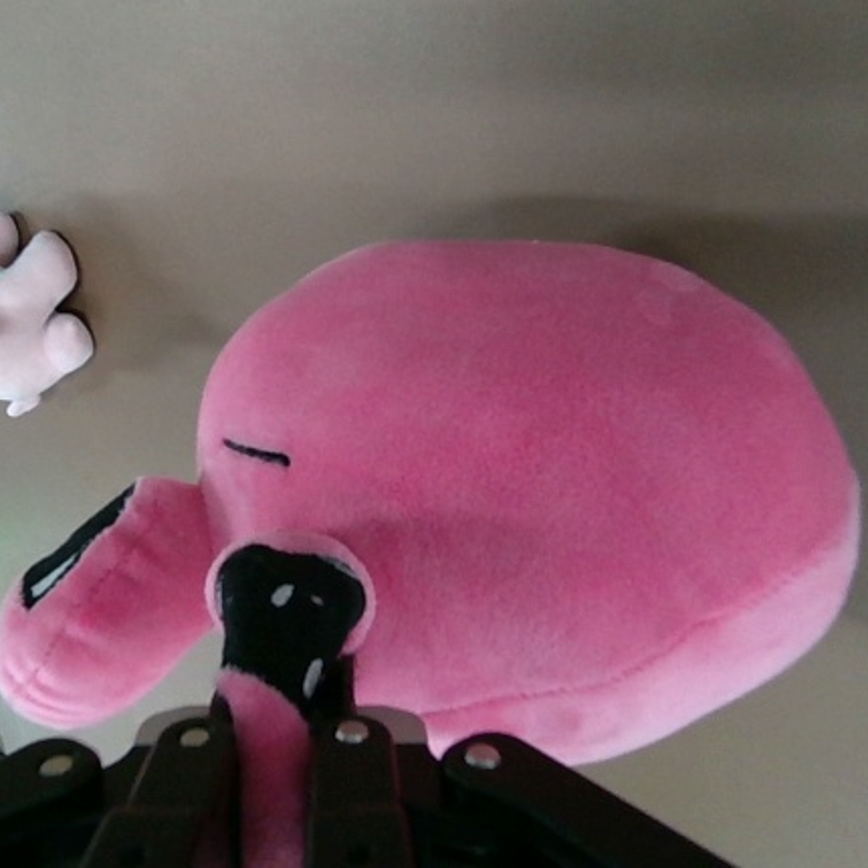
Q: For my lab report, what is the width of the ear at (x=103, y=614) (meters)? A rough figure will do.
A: 0.04 m
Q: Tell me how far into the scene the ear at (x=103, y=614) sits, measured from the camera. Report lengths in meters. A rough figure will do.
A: 0.16 m
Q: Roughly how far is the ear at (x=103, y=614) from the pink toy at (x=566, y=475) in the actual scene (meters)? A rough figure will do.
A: 0.10 m
